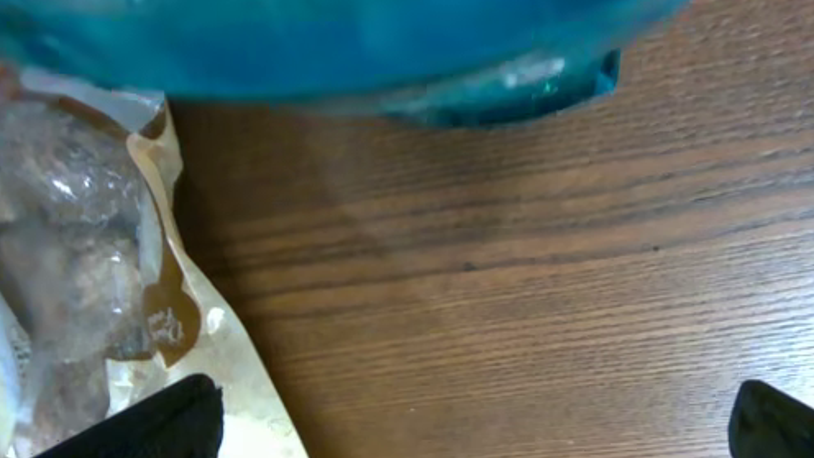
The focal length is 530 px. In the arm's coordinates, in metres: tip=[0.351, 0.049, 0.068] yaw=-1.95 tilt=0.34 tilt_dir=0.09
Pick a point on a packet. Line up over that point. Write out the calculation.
Packet: pixel (94, 317)
Spot straight below the gripper: (513, 290)
Offset right in the image ~ -0.133 m
Offset up in the image ~ -0.010 m
Image right, in the arm's axes = (cos(yaw), sin(yaw)) = (cos(-1.95), sin(-1.95)) = (-0.370, -0.929)
Image up, in the arm's axes = (-sin(yaw), cos(yaw)) = (0.929, -0.370)
Move = offset right * image right + offset up * image up = -0.133 * (-0.370, -0.929) + (-0.010) * (0.929, -0.370) = (0.040, 0.127) m
Target = tip + move = (0.351, 0.049) + (0.040, 0.127) = (0.391, 0.176) m
Distance to move = sqrt(0.040**2 + 0.127**2) = 0.133 m
Lined up already (within 0.02 m)? 0.133 >= 0.02, so no
